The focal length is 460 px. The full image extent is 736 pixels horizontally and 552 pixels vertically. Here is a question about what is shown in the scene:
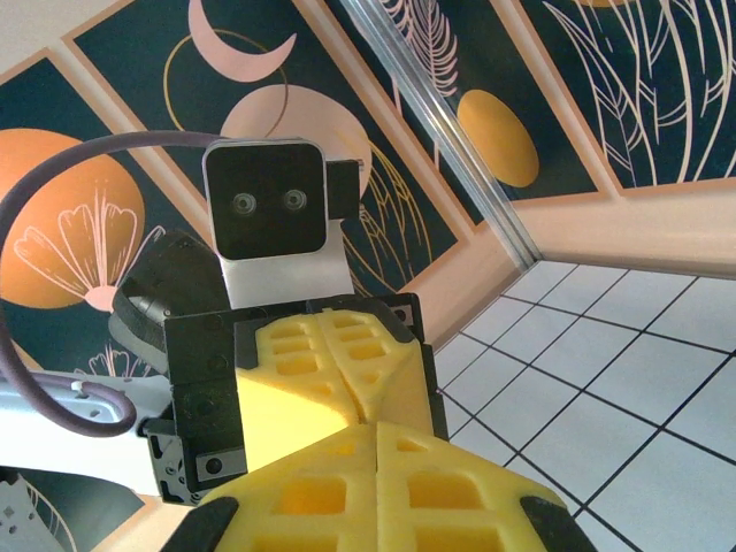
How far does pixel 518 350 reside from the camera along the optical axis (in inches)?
25.16

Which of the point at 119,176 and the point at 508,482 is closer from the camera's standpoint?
the point at 508,482

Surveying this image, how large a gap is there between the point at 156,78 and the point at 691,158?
2.346 ft

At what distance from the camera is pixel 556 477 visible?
1.419ft

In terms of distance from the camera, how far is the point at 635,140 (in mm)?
510

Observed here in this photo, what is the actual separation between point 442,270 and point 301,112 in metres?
0.369

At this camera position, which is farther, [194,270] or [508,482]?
[194,270]

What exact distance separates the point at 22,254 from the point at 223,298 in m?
0.608

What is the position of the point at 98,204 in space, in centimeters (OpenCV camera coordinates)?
(-40.7, -11.6, 68.2)

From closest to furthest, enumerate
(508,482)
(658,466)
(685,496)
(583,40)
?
(508,482) → (685,496) → (658,466) → (583,40)

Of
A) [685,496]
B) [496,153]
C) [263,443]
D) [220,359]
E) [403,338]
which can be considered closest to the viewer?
[263,443]

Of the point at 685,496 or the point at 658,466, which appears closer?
the point at 685,496

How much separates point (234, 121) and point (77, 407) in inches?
21.73

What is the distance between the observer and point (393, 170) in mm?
797

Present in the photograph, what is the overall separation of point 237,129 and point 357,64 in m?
0.228

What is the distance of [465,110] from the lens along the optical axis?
74.2 cm

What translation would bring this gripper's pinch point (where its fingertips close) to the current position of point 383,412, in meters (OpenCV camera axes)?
(0.001, -0.006, 0.005)

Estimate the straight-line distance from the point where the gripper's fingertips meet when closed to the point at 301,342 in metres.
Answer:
0.049

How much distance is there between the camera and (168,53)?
0.685m

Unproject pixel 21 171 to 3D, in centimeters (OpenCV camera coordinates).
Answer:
(-50.0, -15.7, 65.0)

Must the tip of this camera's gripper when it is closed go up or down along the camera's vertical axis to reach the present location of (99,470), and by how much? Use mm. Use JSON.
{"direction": "down", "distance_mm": 81}

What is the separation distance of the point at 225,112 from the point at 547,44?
1.560 ft

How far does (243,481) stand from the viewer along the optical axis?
0.068 m

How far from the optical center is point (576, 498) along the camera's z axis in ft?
1.321

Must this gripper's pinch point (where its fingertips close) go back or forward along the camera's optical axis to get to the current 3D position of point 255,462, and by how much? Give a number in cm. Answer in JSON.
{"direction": "forward", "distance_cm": 1.8}

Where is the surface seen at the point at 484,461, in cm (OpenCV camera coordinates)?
(1.9, 2.9, 7.3)

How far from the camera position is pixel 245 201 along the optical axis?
0.545 feet
